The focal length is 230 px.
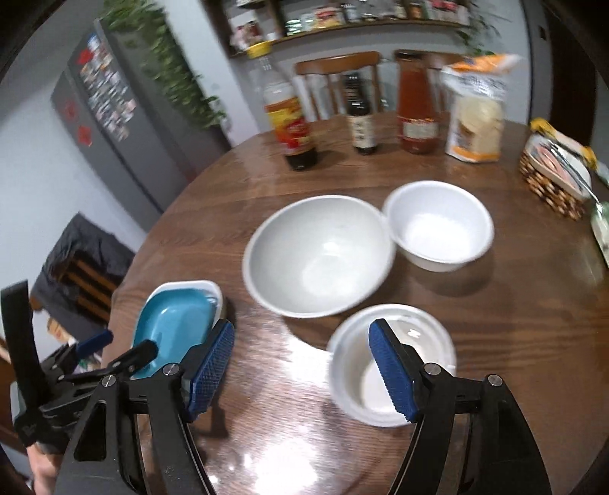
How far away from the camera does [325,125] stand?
526 mm

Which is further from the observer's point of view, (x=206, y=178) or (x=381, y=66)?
(x=381, y=66)

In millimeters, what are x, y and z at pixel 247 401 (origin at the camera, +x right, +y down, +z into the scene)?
(-54, 139, 196)

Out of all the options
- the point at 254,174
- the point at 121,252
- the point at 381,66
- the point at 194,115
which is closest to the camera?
the point at 254,174

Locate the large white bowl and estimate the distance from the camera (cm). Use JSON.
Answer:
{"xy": [320, 254], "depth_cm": 26.8}

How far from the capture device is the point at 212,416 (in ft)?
0.631

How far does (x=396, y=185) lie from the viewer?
1.039ft

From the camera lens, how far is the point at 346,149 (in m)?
0.417

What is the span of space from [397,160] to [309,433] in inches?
16.04

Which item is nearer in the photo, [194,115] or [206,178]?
[206,178]

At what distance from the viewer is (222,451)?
16.6 centimetres

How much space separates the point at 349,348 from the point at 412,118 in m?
0.352

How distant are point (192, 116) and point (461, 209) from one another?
4.479 ft

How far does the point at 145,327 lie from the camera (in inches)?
10.26

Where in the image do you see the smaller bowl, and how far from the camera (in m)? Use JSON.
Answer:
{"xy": [438, 225], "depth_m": 0.247}

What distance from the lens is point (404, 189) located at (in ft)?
0.781

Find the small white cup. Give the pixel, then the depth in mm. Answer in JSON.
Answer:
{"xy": [349, 364], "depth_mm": 163}

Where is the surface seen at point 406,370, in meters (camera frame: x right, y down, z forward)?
(0.038, 0.041, 0.074)

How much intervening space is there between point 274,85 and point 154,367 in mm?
435

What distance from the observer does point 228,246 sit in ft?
1.118
